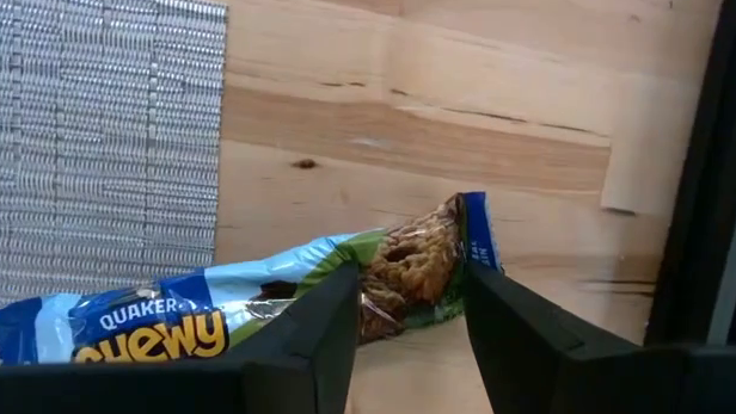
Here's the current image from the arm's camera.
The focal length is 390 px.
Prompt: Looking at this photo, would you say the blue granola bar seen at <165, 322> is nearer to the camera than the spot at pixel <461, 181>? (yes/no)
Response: yes

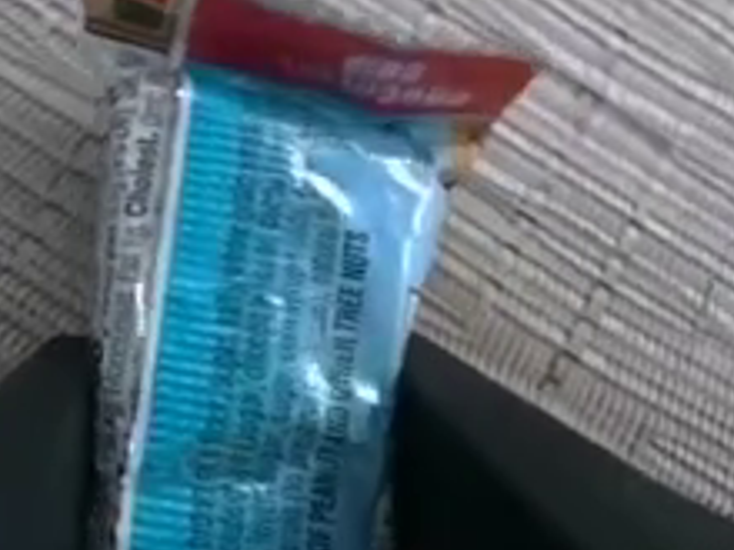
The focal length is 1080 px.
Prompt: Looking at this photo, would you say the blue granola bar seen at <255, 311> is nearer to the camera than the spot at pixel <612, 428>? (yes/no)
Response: yes

